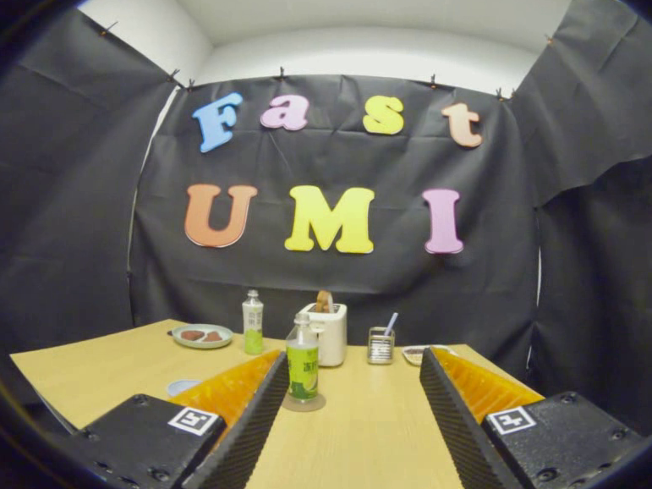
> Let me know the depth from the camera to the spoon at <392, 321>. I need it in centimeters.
That's 81.3 centimeters.
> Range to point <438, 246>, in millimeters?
That's 977 millimeters.
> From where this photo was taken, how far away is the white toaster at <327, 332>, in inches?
Somewhere near 27.9 inches.
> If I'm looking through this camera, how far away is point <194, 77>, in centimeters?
126.7 centimeters or so.
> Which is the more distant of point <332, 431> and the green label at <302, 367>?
Looks like the green label at <302, 367>.
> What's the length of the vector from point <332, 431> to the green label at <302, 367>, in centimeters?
Roughly 15.7 centimeters.
